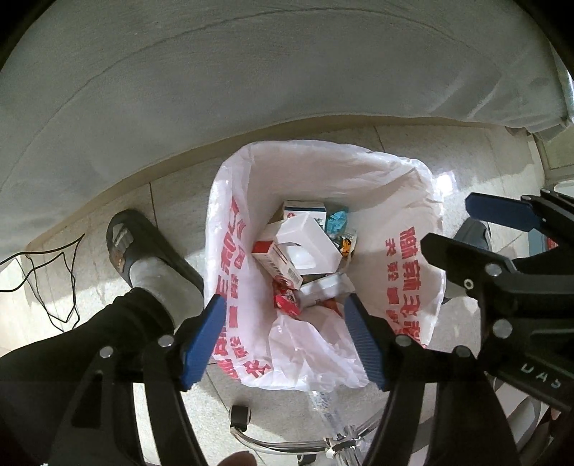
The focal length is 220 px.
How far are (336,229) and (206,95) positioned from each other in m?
0.292

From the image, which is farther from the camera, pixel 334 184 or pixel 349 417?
pixel 349 417

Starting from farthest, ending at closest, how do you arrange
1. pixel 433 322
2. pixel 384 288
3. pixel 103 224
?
1. pixel 103 224
2. pixel 384 288
3. pixel 433 322

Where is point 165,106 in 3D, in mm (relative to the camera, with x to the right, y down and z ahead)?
(-77, -87, 107)

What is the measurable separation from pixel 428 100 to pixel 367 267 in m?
0.256

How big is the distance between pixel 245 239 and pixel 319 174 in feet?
0.399

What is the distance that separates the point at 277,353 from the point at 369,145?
418 mm

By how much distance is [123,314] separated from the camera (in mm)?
206

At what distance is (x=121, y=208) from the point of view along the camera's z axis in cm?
38.1

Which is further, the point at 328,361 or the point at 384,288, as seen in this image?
the point at 384,288

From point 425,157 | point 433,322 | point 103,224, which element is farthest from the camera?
point 425,157

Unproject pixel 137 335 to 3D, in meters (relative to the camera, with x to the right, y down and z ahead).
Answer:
(-0.173, 0.112, 0.201)

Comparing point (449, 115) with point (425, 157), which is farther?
point (425, 157)

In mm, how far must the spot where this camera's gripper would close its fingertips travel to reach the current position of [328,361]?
112

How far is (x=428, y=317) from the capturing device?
18.8 cm

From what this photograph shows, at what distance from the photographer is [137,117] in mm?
103

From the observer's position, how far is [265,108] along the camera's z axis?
0.511ft

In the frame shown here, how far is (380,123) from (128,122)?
1.498 ft

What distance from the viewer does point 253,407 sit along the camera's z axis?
0.400 m

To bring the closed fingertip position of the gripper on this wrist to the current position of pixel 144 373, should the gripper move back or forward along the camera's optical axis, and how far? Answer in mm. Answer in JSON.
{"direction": "back", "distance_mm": 76}

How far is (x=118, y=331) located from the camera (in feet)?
0.601

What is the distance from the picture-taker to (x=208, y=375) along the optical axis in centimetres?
39.8

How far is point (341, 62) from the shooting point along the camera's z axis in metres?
0.108

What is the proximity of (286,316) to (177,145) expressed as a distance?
228mm

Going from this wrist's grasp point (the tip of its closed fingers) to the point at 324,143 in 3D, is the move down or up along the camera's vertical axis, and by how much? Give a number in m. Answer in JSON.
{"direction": "up", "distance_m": 0.118}

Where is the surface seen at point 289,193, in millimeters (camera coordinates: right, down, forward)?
(7, -64, 289)

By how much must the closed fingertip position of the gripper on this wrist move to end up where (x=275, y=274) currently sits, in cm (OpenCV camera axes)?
(-1.3, 1.7, 21.0)
